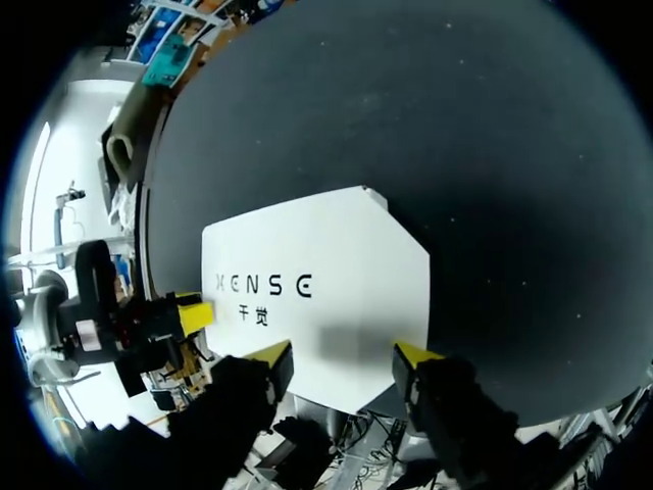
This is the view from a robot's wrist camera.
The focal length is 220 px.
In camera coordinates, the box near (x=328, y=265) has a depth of 13.7 centimetres.
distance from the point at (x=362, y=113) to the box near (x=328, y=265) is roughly 13.8 centimetres
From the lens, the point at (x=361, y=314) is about 12.7 centimetres away.
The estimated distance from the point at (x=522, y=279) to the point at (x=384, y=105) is 17.9 centimetres.
